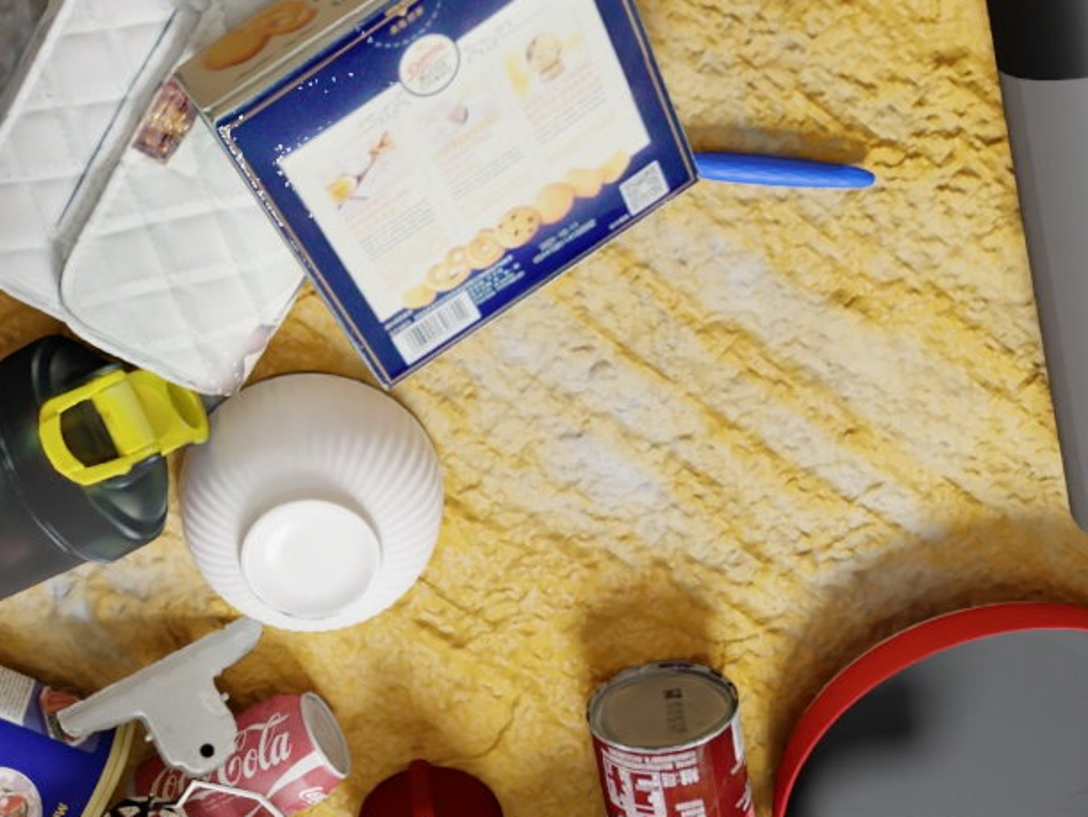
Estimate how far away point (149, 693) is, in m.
0.701
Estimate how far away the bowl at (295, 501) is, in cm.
70.1
